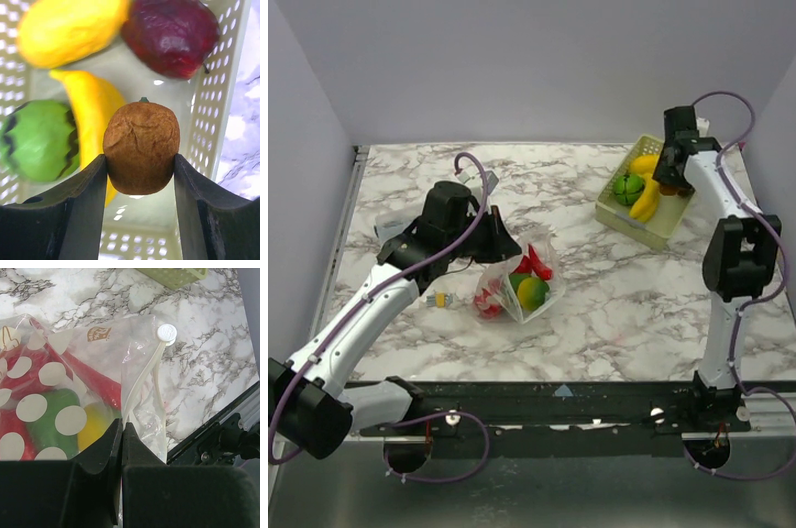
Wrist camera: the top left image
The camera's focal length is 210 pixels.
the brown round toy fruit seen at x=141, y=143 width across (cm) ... 5
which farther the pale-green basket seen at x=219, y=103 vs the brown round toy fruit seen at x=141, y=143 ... pale-green basket
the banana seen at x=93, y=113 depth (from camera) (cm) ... 18
